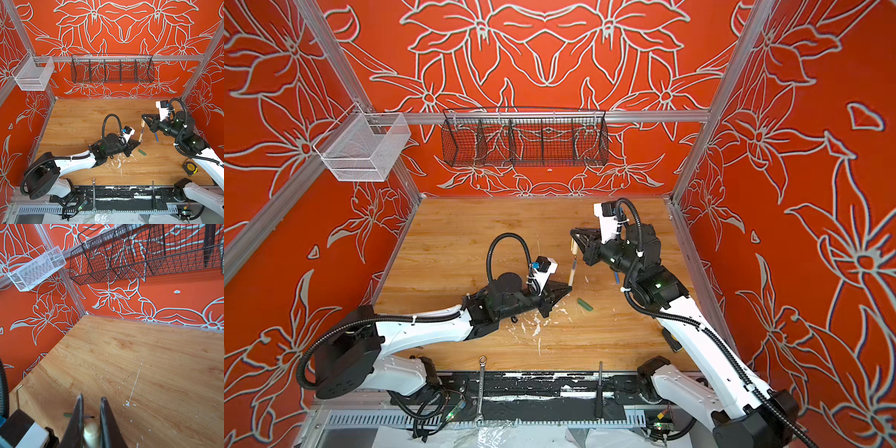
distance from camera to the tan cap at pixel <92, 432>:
72 millimeters
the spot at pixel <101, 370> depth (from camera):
535 millimeters
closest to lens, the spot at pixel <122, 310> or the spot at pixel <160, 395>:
The spot at pixel <160, 395>
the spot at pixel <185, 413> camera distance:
369 millimeters
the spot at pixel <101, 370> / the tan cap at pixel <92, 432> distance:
472 millimeters
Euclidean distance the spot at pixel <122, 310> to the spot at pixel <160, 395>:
456 millimeters
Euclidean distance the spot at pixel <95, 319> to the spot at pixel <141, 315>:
295 millimeters
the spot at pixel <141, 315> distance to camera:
696 millimeters
